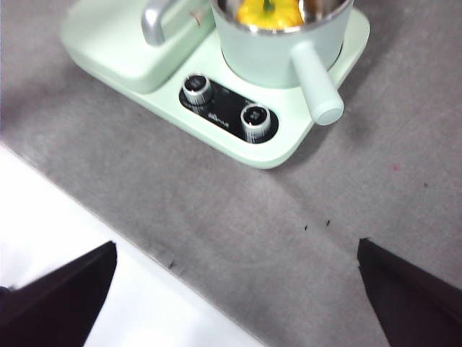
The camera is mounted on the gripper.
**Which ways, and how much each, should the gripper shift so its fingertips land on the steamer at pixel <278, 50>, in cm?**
Right 4.2 cm; up 6.7 cm; forward 25.4 cm.

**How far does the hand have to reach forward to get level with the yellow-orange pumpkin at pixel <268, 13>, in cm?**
30.9 cm.

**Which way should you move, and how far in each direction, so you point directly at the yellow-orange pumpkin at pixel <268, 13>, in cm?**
Right 3.6 cm; up 10.6 cm.

